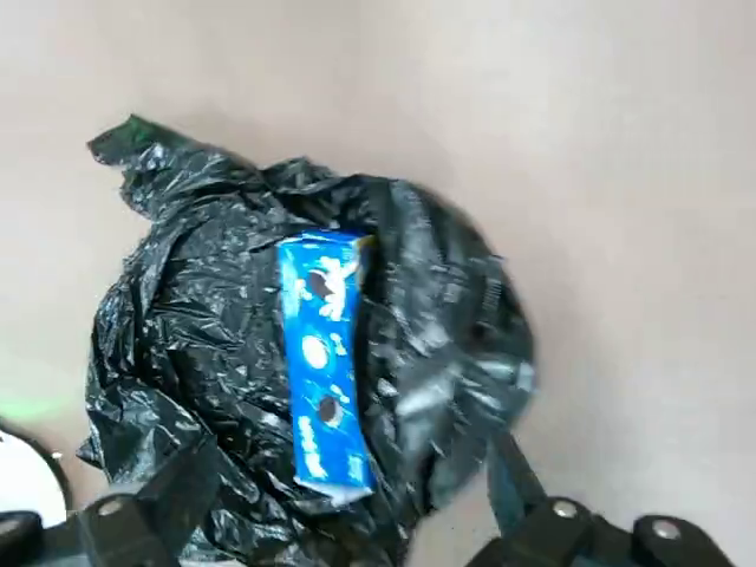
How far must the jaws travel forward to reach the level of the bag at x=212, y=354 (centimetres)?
~23.5 centimetres
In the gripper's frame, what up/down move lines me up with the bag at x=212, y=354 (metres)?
Down: 0.036 metres
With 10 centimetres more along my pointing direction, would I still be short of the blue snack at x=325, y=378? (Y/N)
Y
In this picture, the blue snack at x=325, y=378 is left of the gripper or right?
Left
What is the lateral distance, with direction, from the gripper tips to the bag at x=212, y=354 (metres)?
Left: 0.141 metres
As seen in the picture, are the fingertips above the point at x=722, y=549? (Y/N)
Y
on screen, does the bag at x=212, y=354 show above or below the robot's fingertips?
Above
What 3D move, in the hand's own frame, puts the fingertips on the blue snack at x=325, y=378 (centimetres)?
Left: 3.0 centimetres / down: 2.7 centimetres / forward: 14.5 centimetres
